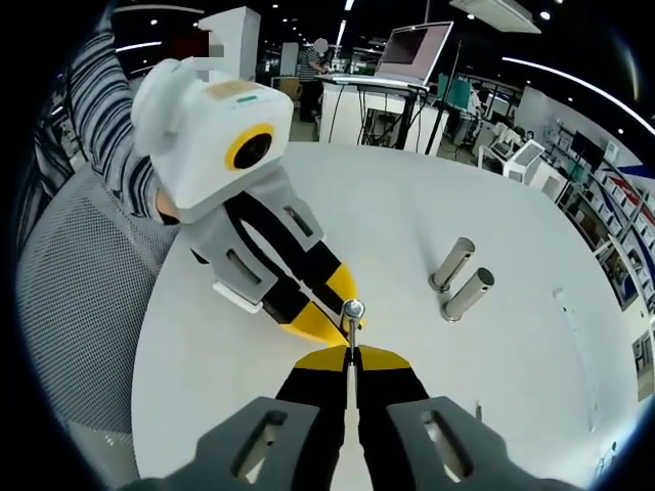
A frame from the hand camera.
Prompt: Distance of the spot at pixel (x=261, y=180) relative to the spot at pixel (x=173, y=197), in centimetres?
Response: 6.5 cm

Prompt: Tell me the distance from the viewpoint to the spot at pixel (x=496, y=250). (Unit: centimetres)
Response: 27.9 cm

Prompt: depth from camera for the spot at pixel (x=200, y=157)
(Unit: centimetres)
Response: 6.8 cm

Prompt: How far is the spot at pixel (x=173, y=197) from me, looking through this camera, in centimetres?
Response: 7.7 cm

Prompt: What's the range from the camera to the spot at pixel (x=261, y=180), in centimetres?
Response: 13.3 cm

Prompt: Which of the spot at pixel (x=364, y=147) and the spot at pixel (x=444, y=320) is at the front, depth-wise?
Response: the spot at pixel (x=444, y=320)

